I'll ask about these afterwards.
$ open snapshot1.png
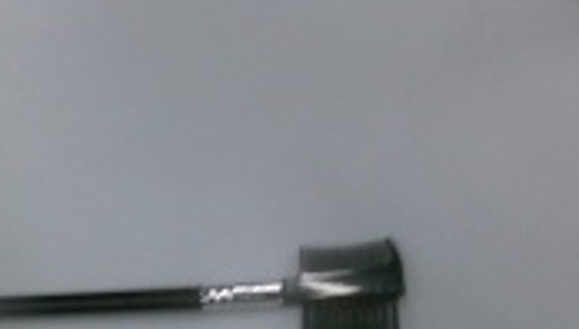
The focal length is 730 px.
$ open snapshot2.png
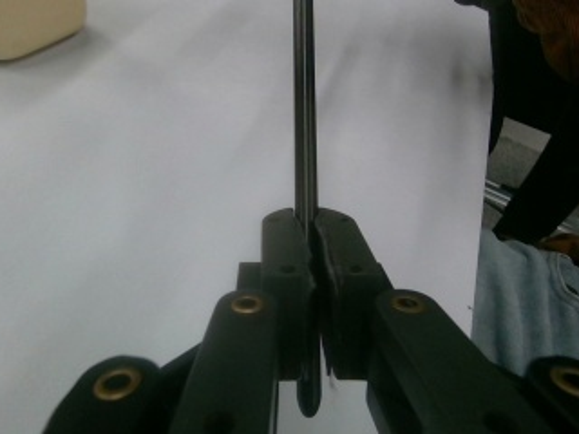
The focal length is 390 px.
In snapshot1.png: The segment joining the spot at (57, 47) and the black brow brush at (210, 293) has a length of 9.9 cm.
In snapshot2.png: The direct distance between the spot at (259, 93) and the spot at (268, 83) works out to 1.5 cm.
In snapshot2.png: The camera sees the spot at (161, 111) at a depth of 24.5 cm.
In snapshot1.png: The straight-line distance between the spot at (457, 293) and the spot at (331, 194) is 4.1 cm.
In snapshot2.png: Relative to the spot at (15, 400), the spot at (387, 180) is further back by 12.4 cm.
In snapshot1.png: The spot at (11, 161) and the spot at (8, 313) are 4.8 cm apart.
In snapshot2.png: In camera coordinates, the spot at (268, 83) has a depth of 29.0 cm.
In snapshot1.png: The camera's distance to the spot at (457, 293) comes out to 17.5 cm.
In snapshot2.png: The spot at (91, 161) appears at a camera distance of 20.9 cm.
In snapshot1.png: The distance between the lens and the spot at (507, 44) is 20.3 cm.
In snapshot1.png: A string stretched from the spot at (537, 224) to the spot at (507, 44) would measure 5.2 cm.
